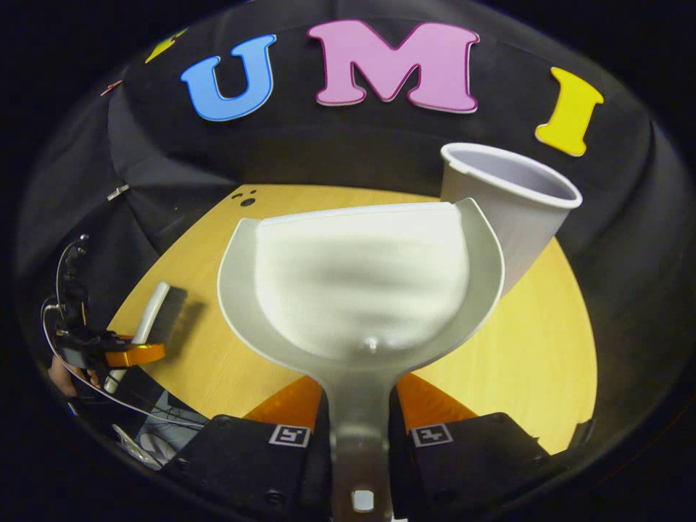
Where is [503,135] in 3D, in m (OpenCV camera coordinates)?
(0.326, -0.310, 0.341)

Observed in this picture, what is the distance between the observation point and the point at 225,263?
0.152 meters

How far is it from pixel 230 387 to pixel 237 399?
0.98 inches

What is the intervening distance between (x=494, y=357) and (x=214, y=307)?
511mm

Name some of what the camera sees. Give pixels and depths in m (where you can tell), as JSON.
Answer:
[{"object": "dustpan", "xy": [365, 283], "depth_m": 0.169}, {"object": "bin", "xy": [517, 210]}]

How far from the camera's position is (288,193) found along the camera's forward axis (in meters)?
0.690

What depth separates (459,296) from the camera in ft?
0.485

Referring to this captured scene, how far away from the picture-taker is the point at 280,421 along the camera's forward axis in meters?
0.074

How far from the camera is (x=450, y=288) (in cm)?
15.3

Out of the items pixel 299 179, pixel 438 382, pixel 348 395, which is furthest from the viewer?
pixel 299 179

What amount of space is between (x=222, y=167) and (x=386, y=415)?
2.882ft

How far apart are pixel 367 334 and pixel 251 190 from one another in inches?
30.47

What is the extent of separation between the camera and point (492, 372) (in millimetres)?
254

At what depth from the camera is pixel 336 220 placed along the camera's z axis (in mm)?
185

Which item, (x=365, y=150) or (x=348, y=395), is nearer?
(x=348, y=395)

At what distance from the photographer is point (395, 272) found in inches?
6.57

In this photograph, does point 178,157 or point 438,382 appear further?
point 178,157

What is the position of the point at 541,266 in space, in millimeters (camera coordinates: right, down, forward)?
(441, 11, 393)
